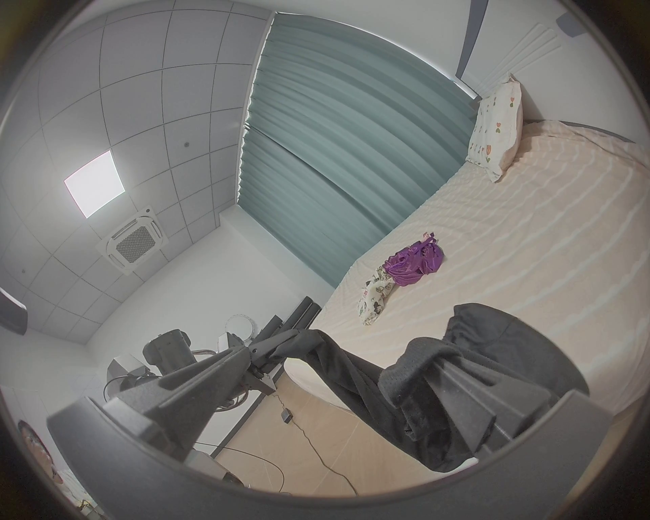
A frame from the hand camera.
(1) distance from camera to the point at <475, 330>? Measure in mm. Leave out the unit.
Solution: 265
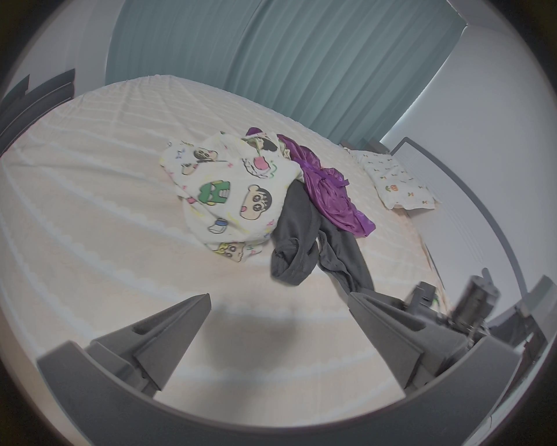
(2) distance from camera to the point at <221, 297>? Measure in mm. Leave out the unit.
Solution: 162
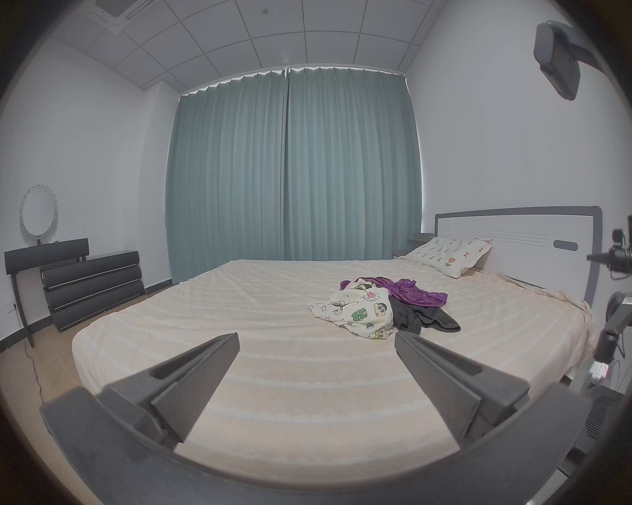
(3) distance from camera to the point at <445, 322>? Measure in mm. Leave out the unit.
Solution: 441
